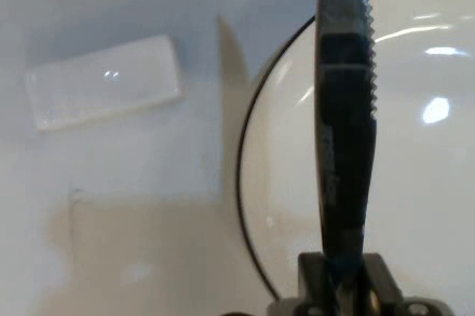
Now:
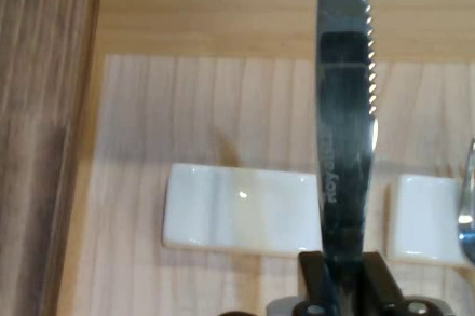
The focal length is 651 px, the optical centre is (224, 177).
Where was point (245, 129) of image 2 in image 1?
out of view
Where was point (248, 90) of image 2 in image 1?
out of view
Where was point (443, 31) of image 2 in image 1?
out of view
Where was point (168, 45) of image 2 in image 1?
out of view
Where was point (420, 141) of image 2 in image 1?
out of view
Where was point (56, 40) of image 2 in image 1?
out of view
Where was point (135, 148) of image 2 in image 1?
out of view
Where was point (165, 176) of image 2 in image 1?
out of view
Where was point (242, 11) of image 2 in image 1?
out of view
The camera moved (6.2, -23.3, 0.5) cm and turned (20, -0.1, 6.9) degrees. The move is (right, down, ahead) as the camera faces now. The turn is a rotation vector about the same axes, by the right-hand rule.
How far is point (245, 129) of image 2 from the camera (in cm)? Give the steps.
Same point in image 1: out of view, so can't triangulate
Depth ~ 37.2 cm
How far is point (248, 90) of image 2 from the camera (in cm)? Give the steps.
Same point in image 1: out of view, so can't triangulate
Depth ~ 37.8 cm
